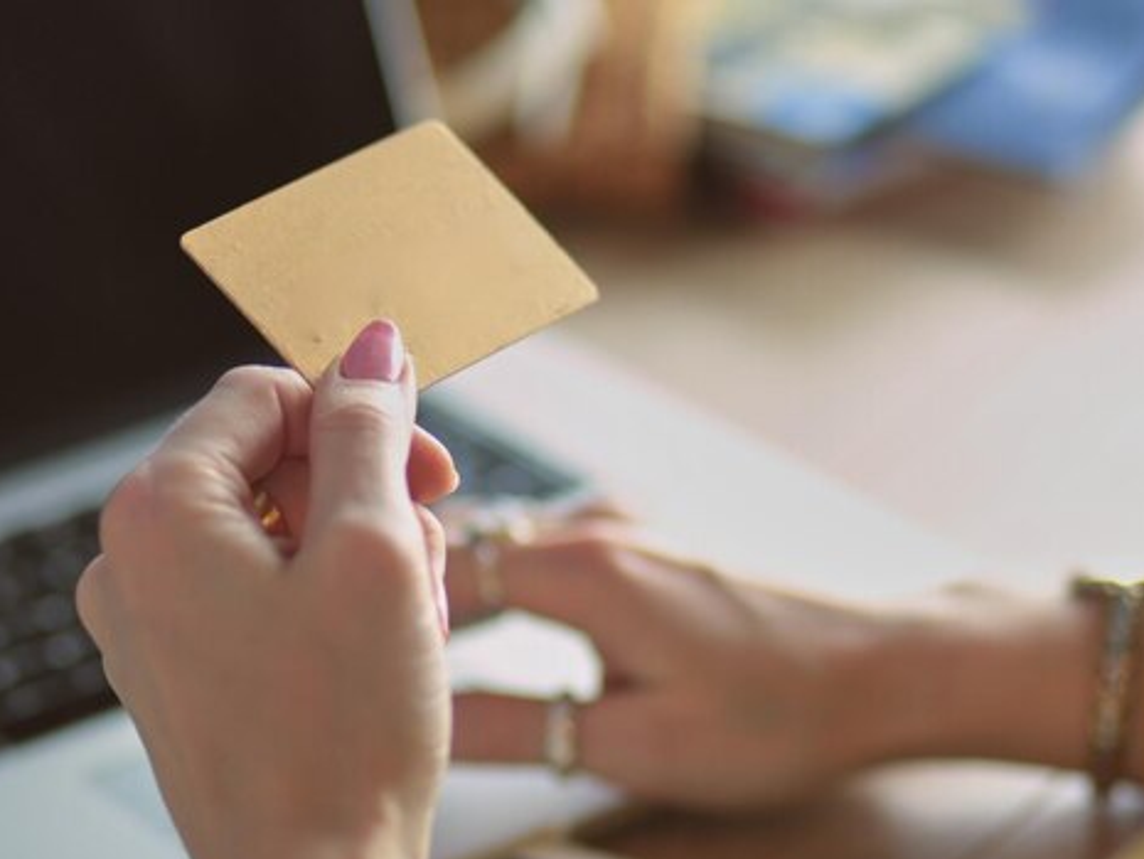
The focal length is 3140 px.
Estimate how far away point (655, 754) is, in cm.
83.1
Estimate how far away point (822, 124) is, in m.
1.102
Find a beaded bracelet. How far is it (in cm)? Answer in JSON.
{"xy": [1113, 675], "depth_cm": 84.5}
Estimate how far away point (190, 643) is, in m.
0.634
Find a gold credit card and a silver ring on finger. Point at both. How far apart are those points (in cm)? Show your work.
Gold credit card: at (394, 257), depth ≈ 67.9 cm
Silver ring on finger: at (490, 555), depth ≈ 84.1 cm
Gap across the image ≈ 6.0 cm
Depth gap = 84.1 − 67.9 = 16.2 cm
Distance = √(gap across the image² + depth gap²) = √(6.0² + 16.2²) = 17.3 cm
